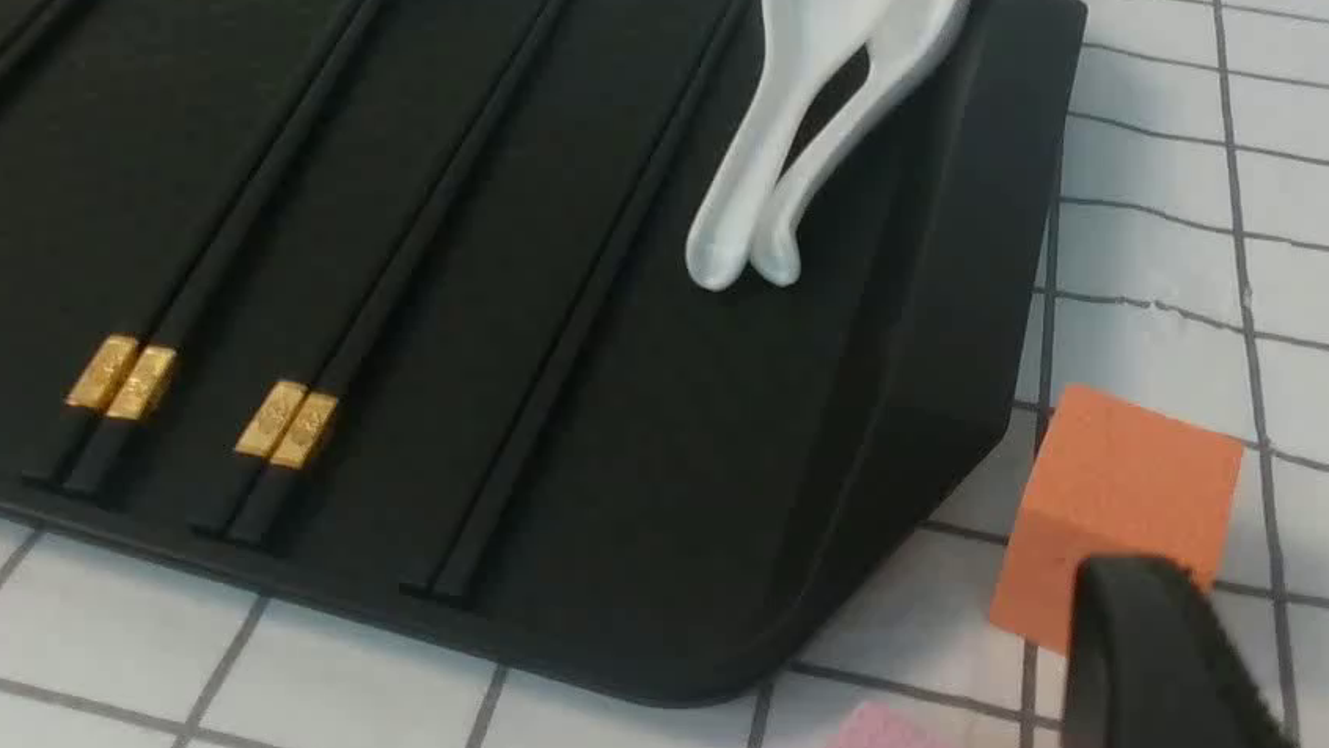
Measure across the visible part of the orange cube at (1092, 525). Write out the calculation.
Physical span ≈ 3.7 cm
Edges: (1020, 502), (1220, 568)
Apparent span = √((1220 − 1020)² + (568 − 502)²) = 211 px
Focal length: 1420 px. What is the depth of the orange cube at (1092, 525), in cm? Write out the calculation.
Distance from the camera = focal length × physical span / apparent span = 1420 × 3.7 / 211 = 24.9 cm
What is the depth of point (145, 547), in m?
0.278
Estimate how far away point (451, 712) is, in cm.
26.4
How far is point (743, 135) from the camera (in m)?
0.370
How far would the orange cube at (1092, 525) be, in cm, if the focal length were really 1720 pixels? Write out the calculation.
Distance from the camera = focal length × physical span / apparent span = 1720 × 3.7 / 211 = 30.2 cm
